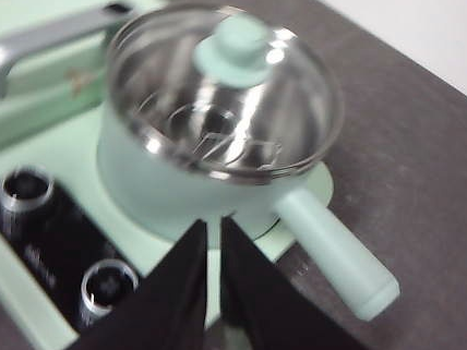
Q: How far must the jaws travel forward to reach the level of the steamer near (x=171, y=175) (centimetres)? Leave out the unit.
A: 15.2
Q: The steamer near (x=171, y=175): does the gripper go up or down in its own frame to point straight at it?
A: down
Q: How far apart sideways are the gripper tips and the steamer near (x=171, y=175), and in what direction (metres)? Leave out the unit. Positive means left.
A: 0.024
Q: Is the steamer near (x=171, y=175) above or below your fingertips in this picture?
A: above
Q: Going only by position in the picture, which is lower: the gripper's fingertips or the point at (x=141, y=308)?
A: the point at (x=141, y=308)
